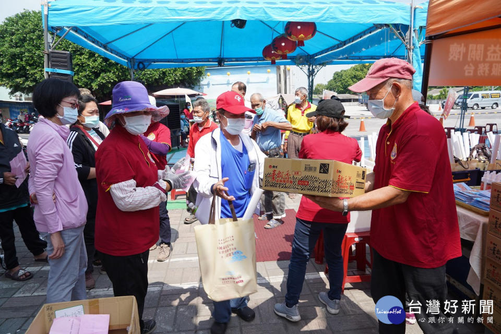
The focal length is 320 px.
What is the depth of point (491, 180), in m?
3.336
